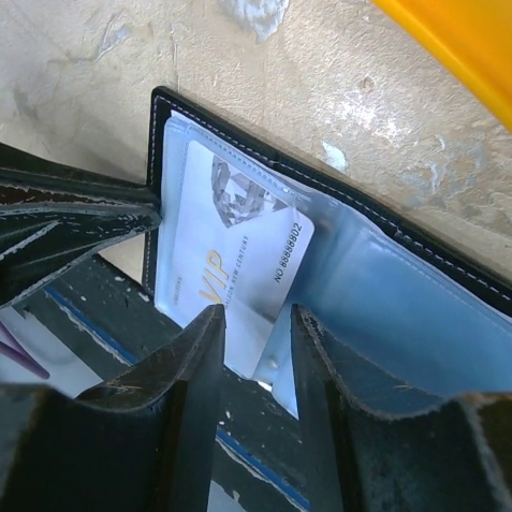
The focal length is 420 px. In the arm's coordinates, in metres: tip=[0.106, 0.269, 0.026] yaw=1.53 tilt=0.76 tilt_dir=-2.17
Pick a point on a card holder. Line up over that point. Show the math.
Card holder: at (417, 308)
Where the gripper would land: (263, 309)
Gap right in the image ≈ 0.051 m
Gap up in the image ≈ 0.021 m
Image right, in the arm's axes = (cos(yaw), sin(yaw)) = (cos(1.53), sin(1.53)) = (0.041, 0.999)
Image up, in the arm's axes = (-sin(yaw), cos(yaw)) = (-0.999, 0.041)
Move = gap right × image right + gap up × image up = 0.051 × (0.041, 0.999) + 0.021 × (-0.999, 0.041) = (-0.019, 0.052) m
Goal = tip + move = (0.106, 0.269) + (-0.019, 0.052) = (0.087, 0.321) m
Length of the move = √((-0.019)² + 0.052²) = 0.055 m
Lined up to begin with (within 0.02 m)? 0.055 ≥ 0.02, so no
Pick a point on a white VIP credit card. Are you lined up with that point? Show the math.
White VIP credit card: at (243, 240)
Where the gripper would land: (263, 309)
Gap right in the image ≈ -0.008 m
Gap up in the image ≈ 0.025 m
Image right, in the arm's axes = (cos(yaw), sin(yaw)) = (cos(1.53), sin(1.53)) = (0.041, 0.999)
Image up, in the arm's axes = (-sin(yaw), cos(yaw)) = (-0.999, 0.041)
Move = gap right × image right + gap up × image up = -0.008 × (0.041, 0.999) + 0.025 × (-0.999, 0.041) = (-0.025, -0.007) m
Goal = tip + move = (0.106, 0.269) + (-0.025, -0.007) = (0.081, 0.262) m
Length of the move = √((-0.025)² + (-0.007)²) = 0.026 m
Lined up (within 0.02 m)? 0.026 ≥ 0.02, so no
